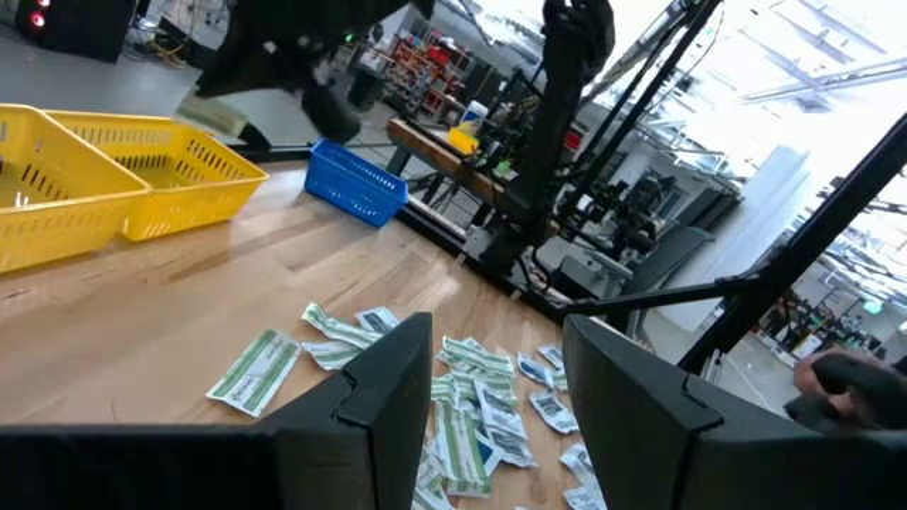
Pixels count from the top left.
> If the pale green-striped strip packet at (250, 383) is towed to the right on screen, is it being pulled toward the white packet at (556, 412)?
yes
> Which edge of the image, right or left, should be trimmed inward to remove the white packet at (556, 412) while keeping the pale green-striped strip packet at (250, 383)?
right
